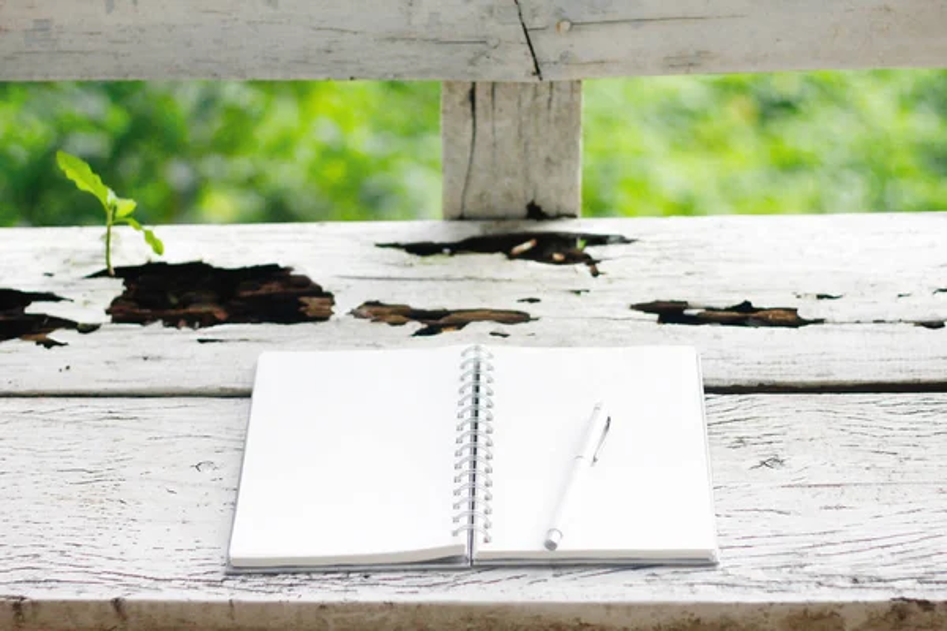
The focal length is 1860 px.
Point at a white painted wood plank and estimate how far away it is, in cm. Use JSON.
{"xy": [512, 150], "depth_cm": 148.5}
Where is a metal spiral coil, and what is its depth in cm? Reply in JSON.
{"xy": [474, 444], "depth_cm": 125.7}
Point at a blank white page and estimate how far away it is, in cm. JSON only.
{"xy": [348, 461], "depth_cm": 126.0}
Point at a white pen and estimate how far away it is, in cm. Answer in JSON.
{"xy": [580, 470], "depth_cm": 122.9}
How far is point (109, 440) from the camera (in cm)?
129.9
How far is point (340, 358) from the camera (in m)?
1.350
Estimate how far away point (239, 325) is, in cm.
140.9
